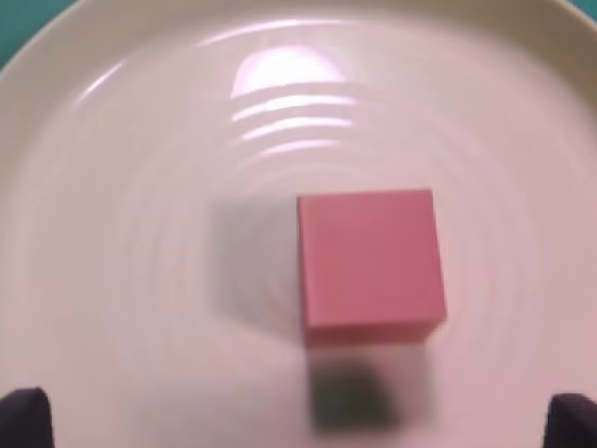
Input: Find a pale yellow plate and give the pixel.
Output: (64, 208)
